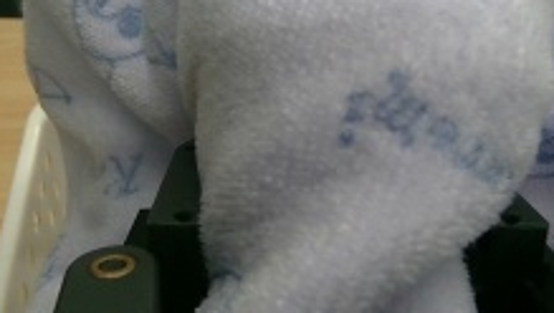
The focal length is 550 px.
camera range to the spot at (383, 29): 68 mm
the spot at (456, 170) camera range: 66 mm
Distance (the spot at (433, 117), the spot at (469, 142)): 5 mm
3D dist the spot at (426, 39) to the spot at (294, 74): 16 mm
